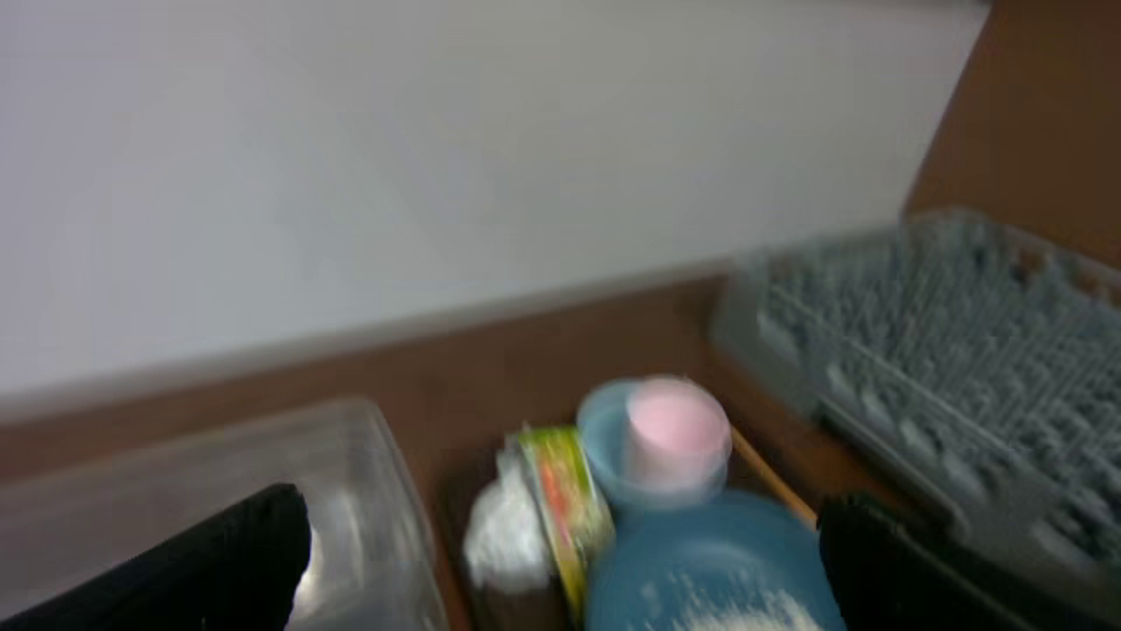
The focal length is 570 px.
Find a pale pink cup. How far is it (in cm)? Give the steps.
Position in the image: (678, 430)
Edges: (678, 379), (678, 488)
Apparent size = 488 - 379 = 109 px
True size ≈ 8.5 cm
Depth = focal length · true size / apparent size = 570 · 8.5 / 109 = 44.4 cm
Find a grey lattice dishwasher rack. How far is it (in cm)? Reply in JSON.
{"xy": [929, 330], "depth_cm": 68.7}
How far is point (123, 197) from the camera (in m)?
0.451
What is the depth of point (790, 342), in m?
0.574
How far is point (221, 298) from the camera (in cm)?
53.0
